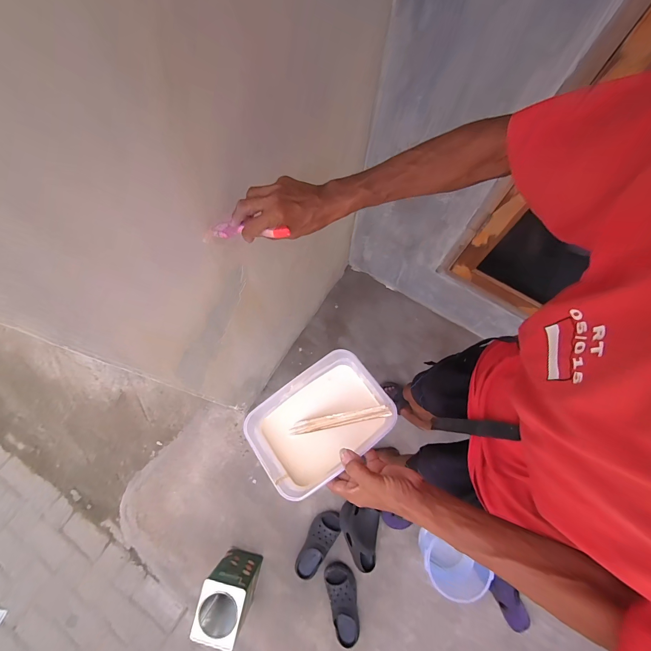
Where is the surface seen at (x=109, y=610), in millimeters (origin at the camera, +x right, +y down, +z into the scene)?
(-875, 1154, 1252)

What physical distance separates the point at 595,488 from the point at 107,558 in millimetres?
1799

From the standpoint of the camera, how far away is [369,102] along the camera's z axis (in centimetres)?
84.4

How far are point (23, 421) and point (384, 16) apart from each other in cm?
217.1

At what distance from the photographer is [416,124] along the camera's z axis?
2.623 feet

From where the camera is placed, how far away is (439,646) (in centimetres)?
113.8

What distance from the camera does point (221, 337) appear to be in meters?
0.752

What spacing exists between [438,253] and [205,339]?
2.787ft

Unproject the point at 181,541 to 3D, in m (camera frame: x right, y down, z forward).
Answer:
(-0.604, 0.903, 1.292)

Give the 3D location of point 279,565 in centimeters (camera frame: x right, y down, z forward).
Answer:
(-18.1, 94.8, 122.2)

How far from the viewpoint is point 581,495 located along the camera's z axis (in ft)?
0.911

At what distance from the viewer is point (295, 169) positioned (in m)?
1.055

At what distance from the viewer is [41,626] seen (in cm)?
126.4

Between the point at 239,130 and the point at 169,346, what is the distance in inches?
29.11

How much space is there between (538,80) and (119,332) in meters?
0.886

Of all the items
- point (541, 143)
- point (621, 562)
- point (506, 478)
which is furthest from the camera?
point (506, 478)

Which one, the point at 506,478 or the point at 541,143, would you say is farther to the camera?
the point at 506,478

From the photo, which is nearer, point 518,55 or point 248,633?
point 518,55

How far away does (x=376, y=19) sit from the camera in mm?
652

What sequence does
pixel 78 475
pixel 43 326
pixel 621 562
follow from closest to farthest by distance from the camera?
pixel 621 562, pixel 43 326, pixel 78 475

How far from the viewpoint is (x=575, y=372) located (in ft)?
0.924

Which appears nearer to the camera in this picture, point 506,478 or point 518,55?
point 506,478

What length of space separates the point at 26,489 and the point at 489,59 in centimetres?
229.9
